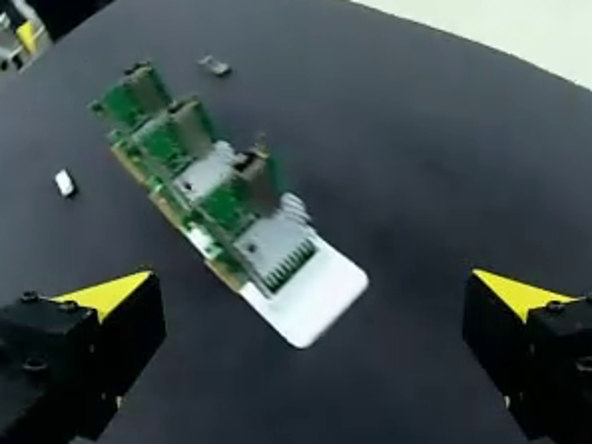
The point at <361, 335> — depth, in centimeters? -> 30.6 cm
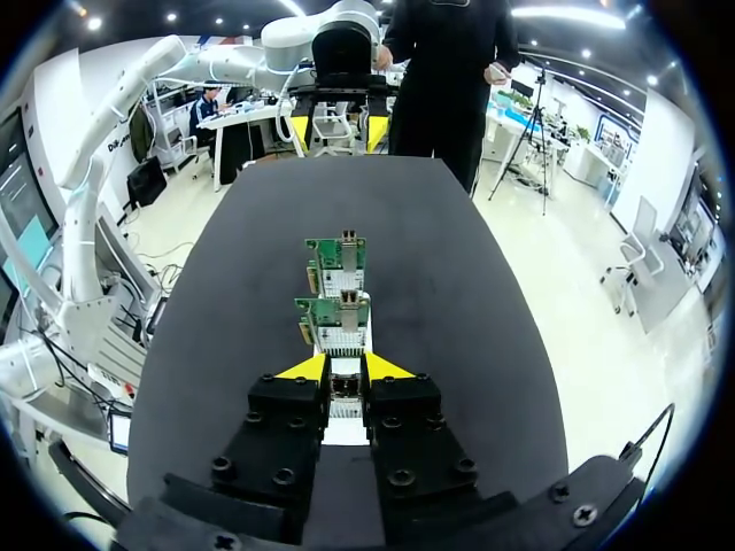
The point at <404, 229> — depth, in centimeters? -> 48.1 cm
